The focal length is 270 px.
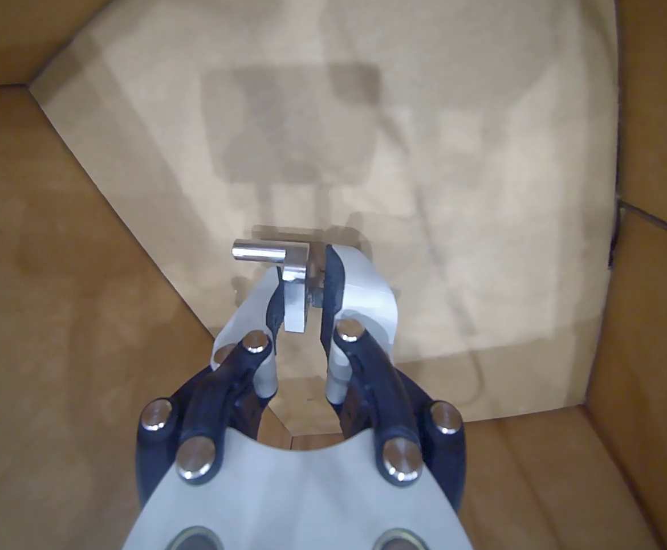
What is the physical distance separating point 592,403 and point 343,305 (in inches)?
8.14

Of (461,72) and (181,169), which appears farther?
(181,169)

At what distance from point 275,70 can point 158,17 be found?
4.7 cm

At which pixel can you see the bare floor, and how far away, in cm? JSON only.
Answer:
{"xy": [470, 150], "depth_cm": 10.8}

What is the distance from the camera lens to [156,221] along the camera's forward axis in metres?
0.131

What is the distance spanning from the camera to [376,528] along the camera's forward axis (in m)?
0.049

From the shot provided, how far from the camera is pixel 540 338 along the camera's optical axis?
15.9 cm

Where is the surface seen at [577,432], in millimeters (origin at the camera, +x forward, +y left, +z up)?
(178, -162, -105)

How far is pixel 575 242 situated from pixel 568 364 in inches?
3.51

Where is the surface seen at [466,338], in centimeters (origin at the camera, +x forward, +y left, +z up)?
(16.2, -7.6, -3.7)

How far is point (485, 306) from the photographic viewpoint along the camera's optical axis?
14.9 cm

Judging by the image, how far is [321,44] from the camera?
9.1 cm

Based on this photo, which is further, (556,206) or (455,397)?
(455,397)

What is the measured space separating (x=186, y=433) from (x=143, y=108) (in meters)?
0.125

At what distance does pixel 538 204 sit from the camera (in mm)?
118

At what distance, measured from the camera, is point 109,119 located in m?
0.105

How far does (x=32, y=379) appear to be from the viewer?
0.082 meters
